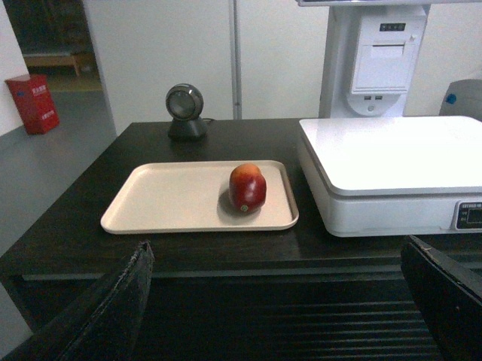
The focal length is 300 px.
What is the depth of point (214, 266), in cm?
39.6
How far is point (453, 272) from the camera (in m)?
0.078
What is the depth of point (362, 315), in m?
0.435
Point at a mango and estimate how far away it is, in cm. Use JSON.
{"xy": [248, 188], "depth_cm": 45.5}
